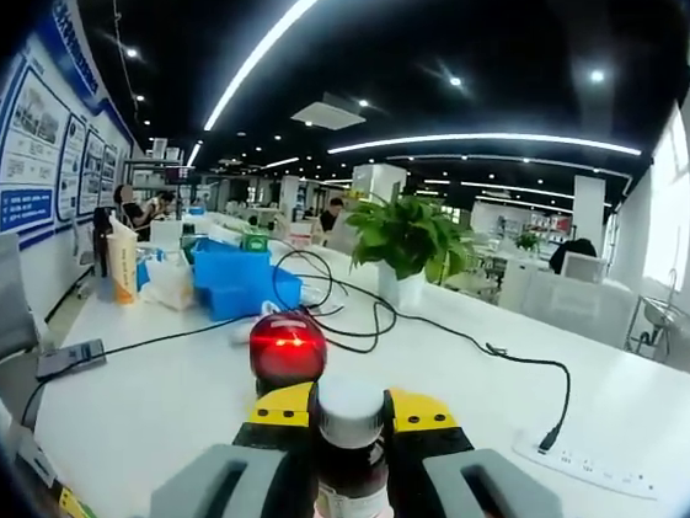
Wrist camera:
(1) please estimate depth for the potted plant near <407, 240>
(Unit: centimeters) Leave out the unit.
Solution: 63
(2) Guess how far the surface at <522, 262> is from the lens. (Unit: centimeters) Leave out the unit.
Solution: 228
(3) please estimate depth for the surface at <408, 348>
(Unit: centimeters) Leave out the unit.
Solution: 50
